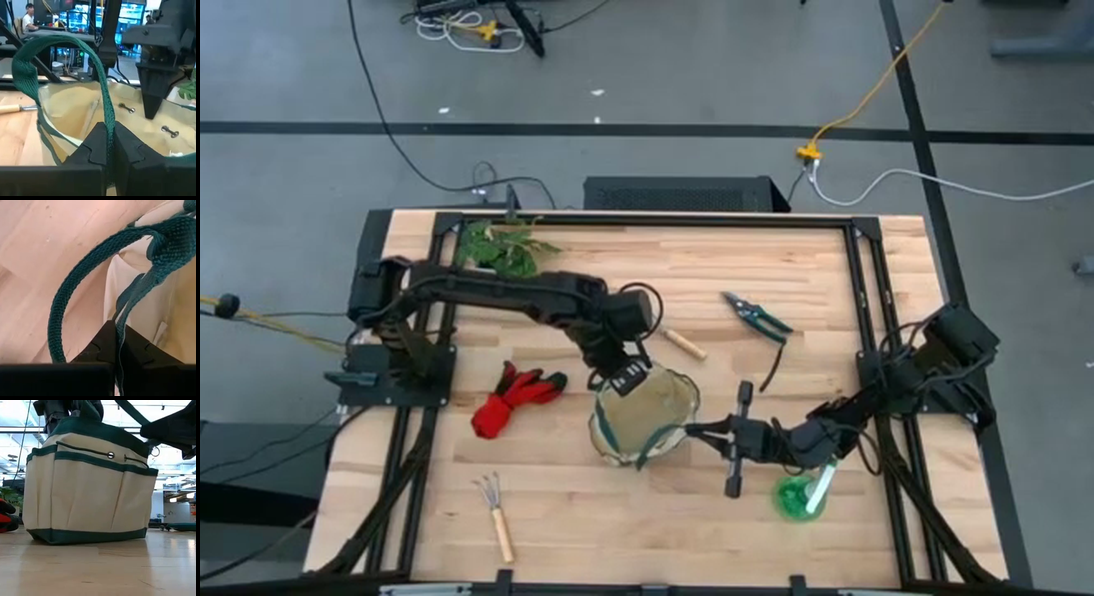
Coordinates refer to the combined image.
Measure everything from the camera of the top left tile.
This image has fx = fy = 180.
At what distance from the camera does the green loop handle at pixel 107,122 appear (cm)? Its depth is about 9.8 centimetres.
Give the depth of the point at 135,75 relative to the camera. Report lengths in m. Somewhere near 4.087 metres.
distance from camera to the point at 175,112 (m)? Depth: 0.233 metres.
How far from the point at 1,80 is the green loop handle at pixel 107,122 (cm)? Close to 57.5 centimetres.
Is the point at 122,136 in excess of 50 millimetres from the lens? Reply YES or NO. YES.
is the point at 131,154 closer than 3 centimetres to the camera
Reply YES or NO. NO.
